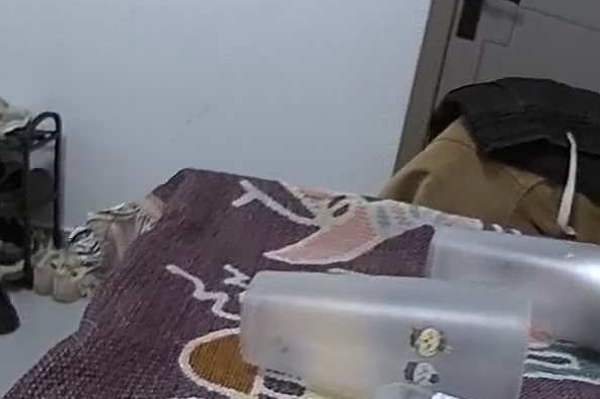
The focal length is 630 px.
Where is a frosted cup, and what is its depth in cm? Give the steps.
Pixel: (347, 336)
Opposite edges: (241, 329), (527, 348)
Span in pixels = √((527 − 241)² + (348 − 329)²) = 287 px
Physical span ≈ 15.2 cm
Distance from the camera = focal length × physical span ÷ span in pixels = 630 × 15.2 ÷ 287 = 33.4 cm
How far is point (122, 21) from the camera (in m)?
1.590
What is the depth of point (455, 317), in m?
0.314
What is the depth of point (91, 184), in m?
1.808
